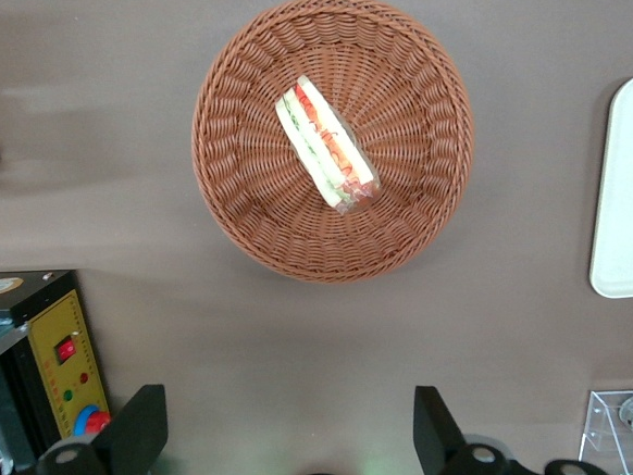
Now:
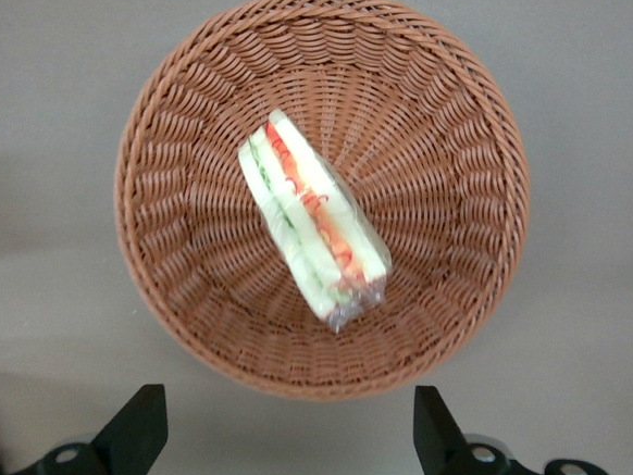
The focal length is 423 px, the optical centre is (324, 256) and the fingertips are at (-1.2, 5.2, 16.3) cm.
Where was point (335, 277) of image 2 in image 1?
[341, 182]
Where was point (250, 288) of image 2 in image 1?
[280, 206]
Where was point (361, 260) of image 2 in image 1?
[358, 171]
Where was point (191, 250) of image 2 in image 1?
[239, 177]
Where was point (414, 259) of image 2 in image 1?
[397, 185]
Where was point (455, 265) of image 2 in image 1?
[426, 189]
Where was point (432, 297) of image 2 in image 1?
[409, 212]
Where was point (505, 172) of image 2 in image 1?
[457, 120]
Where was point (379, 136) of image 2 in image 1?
[373, 95]
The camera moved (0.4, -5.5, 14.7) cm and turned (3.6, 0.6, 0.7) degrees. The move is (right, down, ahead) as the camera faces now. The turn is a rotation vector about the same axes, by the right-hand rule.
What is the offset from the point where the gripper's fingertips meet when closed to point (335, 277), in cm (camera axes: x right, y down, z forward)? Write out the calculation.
Match in image 1: (341, 182)
Lens distortion: small
With the camera's turn undone = (341, 182) rotated by (-3.6, -0.6, -0.7) degrees = (336, 209)
Shift in y = 209 - 277 = -68 px
Pixels from centre = 209 - 256 = -47 px
Depth = (focal length · move down - pixels from centre · move ahead) / shift = (423 · (-5.5) - (-47) · 14.7) / (-68) = (-2326.5 - (-690.9)) / (-68) = -1635.6 / (-68) = 24.1 cm
Right of the camera = (x - centre x) · depth / focal length = (335 - 324) · 24.1 / 423 = 0.6 cm
Down from the camera = (y - centre y) · depth / focal length = (277 - 256) · 24.1 / 423 = 1.2 cm
From the fingertips = (right, down, depth) - fingertips = (0.6, 1.2, 24.1) - (-1.2, 5.2, 16.3) = (1.8, -4.0, 7.8) cm
Between the fingers? no
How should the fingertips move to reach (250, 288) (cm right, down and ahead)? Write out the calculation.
Match in image 1: (280, 206)
Lens distortion: small
With the camera's turn undone = (280, 206) rotated by (-3.6, -0.6, -0.7) degrees = (275, 233)
Shift in y = 233 - 288 = -55 px
Pixels from centre = 233 - 256 = -23 px
Depth = (focal length · move down - pixels from centre · move ahead) / shift = (423 · (-5.5) - (-23) · 14.7) / (-55) = (-2326.5 - (-338.1)) / (-55) = -1988.4 / (-55) = 36.2 cm
Right of the camera = (x - centre x) · depth / focal length = (250 - 324) · 36.2 / 423 = -6.3 cm
Down from the camera = (y - centre y) · depth / focal length = (288 - 256) · 36.2 / 423 = 2.7 cm
From the fingertips = (right, down, depth) - fingertips = (-6.3, 2.7, 36.2) - (-1.2, 5.2, 16.3) = (-5.1, -2.5, 19.9) cm
Between the fingers? no
